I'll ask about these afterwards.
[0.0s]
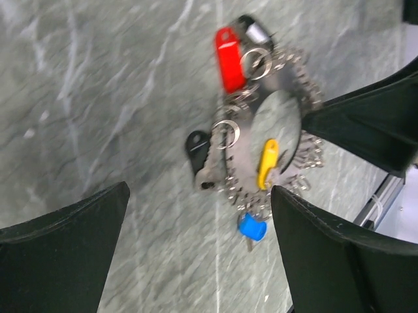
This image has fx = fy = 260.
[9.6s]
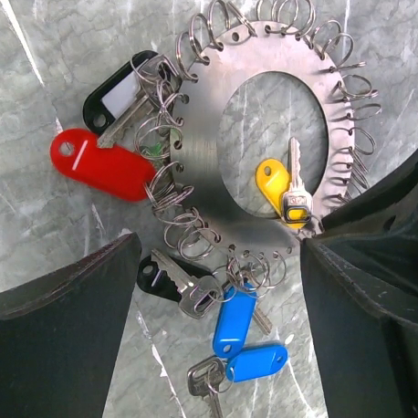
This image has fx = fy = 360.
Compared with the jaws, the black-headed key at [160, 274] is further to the left in the image.
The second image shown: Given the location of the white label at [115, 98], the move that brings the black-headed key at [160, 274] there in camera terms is 1.6 cm to the left, 8.5 cm up and 2.5 cm back.
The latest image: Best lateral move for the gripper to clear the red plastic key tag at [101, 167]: right.
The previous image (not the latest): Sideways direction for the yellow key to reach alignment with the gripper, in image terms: left.
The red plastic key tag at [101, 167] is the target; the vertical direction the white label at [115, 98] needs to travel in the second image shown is down.
